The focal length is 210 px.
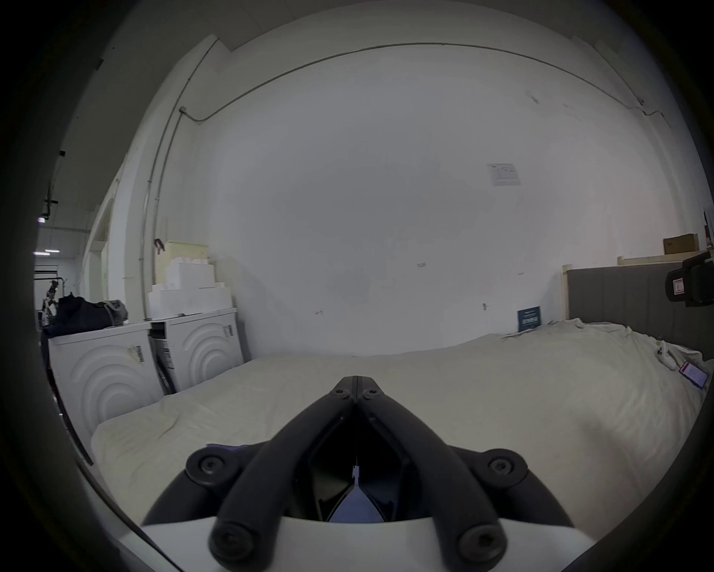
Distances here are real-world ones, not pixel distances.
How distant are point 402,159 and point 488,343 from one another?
1.168 m

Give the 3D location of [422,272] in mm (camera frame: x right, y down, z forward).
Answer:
(362, -77, 1136)

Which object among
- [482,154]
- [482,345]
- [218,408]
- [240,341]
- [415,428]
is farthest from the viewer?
[240,341]

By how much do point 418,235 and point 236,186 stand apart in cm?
144.5

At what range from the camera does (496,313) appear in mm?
1046

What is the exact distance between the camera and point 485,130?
1009mm

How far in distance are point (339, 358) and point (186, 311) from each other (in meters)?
0.919

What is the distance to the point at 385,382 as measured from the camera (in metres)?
0.744

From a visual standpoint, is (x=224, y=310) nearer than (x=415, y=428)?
No

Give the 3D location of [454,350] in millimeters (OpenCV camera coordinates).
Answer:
(484, 319, 952)

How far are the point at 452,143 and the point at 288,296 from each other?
146.8 cm

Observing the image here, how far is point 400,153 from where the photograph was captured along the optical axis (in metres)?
1.139

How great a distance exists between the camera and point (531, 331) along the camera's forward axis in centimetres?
88.5

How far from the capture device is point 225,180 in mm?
1424

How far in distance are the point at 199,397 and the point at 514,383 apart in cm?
116.2

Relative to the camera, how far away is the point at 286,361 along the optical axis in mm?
1119

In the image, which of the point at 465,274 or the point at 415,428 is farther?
the point at 465,274

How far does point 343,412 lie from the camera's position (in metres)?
0.079

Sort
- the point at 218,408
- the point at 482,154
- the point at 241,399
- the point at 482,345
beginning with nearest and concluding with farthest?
the point at 218,408, the point at 241,399, the point at 482,345, the point at 482,154

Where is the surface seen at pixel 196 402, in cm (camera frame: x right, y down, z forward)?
(-62.8, 45.3, 58.0)

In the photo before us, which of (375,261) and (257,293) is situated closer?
(375,261)

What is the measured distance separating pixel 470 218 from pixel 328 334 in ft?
3.614

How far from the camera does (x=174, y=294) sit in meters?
0.862
